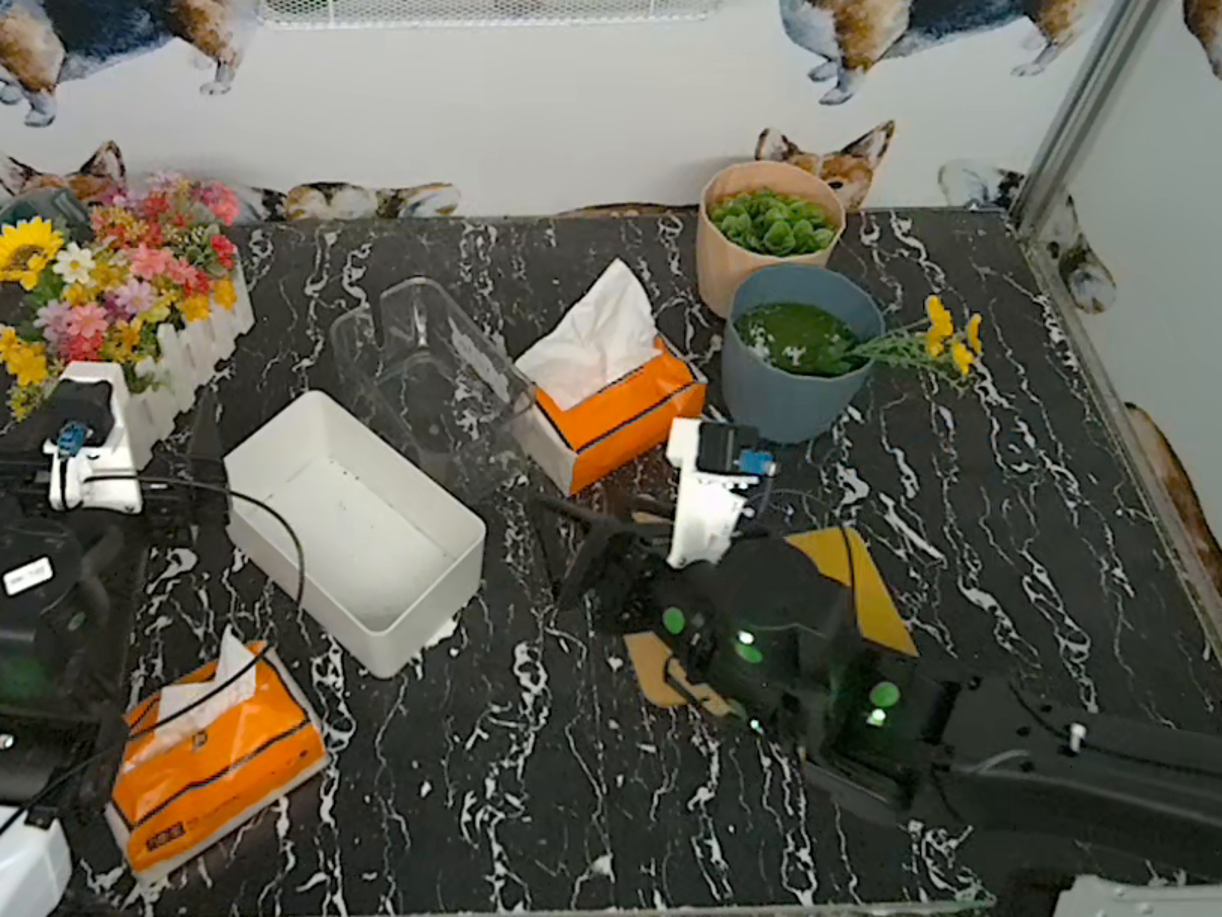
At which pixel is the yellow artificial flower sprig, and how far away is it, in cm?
(944, 341), 93.4 cm
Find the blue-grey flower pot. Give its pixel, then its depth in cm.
(800, 343), 103.7 cm
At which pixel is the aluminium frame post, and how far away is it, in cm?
(1097, 111), 113.9 cm
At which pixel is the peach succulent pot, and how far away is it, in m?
(750, 217), 1.068 m
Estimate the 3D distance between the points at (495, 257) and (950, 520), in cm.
51.6
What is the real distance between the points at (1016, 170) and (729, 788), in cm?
77.1
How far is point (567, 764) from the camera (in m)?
0.869
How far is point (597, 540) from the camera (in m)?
0.679
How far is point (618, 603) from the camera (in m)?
0.679
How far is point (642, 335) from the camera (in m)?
0.997
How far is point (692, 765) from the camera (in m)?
0.867
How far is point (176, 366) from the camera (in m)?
1.044
